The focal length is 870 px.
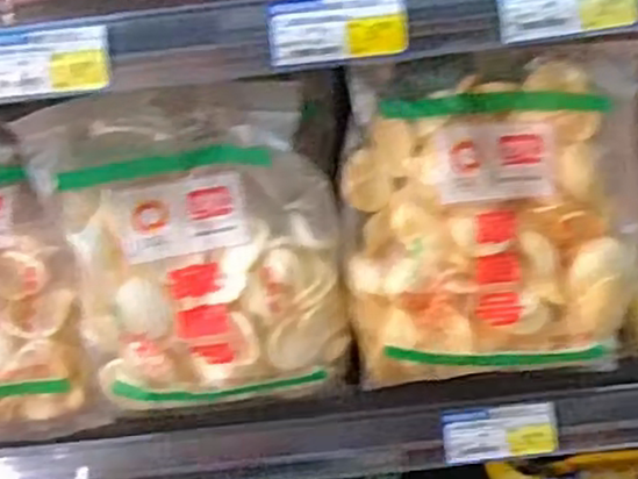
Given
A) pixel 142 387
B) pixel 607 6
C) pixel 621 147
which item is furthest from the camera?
pixel 142 387

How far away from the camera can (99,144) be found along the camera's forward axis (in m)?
0.561

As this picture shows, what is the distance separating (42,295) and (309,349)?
19.9 centimetres

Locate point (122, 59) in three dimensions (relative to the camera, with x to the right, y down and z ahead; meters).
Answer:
(-0.118, -0.108, 0.526)

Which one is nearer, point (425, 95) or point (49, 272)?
point (425, 95)

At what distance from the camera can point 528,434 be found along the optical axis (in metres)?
0.622

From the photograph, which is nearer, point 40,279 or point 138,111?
point 138,111

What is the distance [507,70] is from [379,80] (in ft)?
0.264

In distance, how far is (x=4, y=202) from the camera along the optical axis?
2.062 feet

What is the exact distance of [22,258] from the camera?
636mm

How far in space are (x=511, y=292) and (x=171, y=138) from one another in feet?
0.799

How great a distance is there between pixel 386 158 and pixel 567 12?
146 millimetres

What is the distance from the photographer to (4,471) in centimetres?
80.7

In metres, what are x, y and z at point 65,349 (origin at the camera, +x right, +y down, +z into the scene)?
(-0.181, 0.078, 0.626)

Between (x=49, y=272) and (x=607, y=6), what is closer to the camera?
(x=607, y=6)

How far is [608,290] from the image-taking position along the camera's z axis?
1.883ft

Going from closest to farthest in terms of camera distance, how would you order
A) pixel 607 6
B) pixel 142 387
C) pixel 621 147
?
1. pixel 607 6
2. pixel 621 147
3. pixel 142 387

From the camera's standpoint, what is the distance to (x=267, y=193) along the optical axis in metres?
0.570

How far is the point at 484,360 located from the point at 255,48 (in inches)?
9.91

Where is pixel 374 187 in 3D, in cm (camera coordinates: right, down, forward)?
(3.7, -3.4, 56.7)

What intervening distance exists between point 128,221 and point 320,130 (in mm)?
156

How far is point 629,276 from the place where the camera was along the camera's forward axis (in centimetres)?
57.5

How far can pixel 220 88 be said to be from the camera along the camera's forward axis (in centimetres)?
54.8
